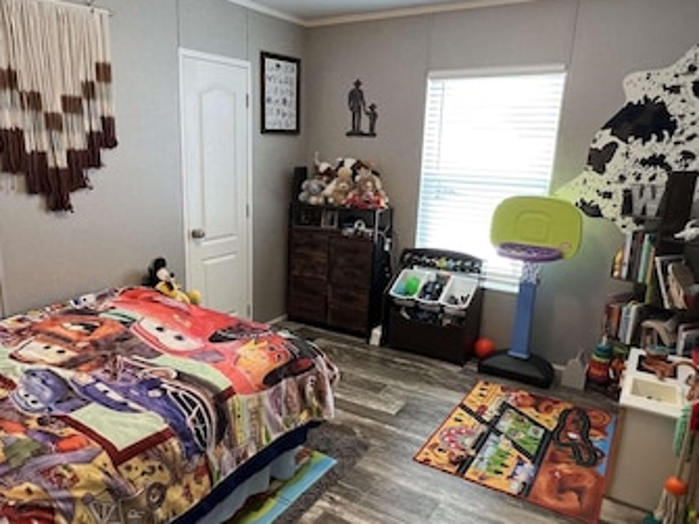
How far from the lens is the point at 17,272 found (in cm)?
256

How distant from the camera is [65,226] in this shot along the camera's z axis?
9.06 feet

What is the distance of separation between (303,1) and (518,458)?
3.24 metres

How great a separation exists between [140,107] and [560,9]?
2681 millimetres

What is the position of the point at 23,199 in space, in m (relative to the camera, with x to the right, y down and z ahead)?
(-1.68, -0.32, 2.55)

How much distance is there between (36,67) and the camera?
2489 mm

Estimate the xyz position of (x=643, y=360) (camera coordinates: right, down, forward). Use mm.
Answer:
(1494, 513, 2840)

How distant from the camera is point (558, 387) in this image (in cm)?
362

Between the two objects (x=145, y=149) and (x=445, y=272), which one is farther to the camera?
(x=445, y=272)

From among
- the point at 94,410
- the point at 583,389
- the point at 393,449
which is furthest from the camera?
the point at 583,389

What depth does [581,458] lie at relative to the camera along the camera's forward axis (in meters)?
2.81

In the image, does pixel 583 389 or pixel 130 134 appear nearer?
pixel 130 134

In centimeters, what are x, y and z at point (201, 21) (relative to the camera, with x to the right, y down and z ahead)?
(-99, -156, 339)

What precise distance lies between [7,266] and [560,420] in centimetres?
316

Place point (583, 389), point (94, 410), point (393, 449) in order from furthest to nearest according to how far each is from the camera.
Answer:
point (583, 389)
point (393, 449)
point (94, 410)

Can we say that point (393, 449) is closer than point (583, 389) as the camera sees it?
Yes

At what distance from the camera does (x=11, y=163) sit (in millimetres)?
2450

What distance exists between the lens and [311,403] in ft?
8.10

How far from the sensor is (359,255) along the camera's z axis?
4.12 meters

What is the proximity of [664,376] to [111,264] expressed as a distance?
3.04m

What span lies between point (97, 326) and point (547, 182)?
297 cm

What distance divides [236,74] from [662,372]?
10.5ft

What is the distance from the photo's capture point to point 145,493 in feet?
5.36
